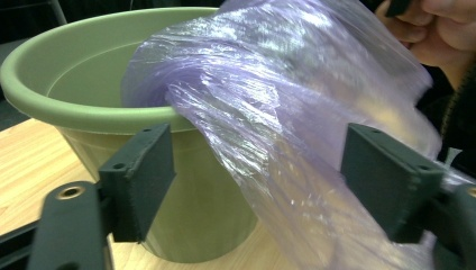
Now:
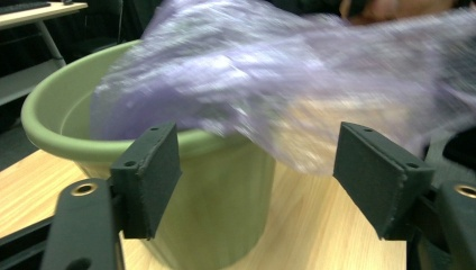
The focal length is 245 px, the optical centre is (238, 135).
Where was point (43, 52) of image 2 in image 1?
[50, 19]
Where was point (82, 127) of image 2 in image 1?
[72, 95]
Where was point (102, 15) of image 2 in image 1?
out of view
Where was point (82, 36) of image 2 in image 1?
[92, 9]
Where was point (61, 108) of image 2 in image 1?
[49, 71]
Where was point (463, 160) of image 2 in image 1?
[471, 175]
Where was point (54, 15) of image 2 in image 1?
out of view
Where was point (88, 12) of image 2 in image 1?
out of view
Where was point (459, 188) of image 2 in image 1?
on the gripper
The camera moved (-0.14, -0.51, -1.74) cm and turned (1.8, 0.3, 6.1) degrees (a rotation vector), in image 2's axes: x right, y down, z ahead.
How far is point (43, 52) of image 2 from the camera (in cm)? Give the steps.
Match in image 1: (50, 19)
Lens distortion: small
With the camera's turn undone = (50, 19) rotated by (-1.8, -0.3, -6.1) degrees = (40, 48)
Disparity in y = 48 - 52 = -4 px, too small to triangulate
Estimated depth ≈ 178.3 cm
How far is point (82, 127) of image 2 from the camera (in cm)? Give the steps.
Match in image 1: (72, 95)
Lens distortion: small
With the camera's turn undone = (72, 95) rotated by (-1.8, -0.3, -6.1) degrees = (68, 121)
Disparity in x = 68 - 82 = -14 px
Pixels from centre = 68 - 238 = -170 px
Depth = (focal length * move right - pixels from centre * move ahead) / disparity = (245 * (-0.14) - (-170) * (-1.74)) / (-14) = (-34.3 - 295.8) / (-14) = -330.1 / (-14) = 23.6 cm
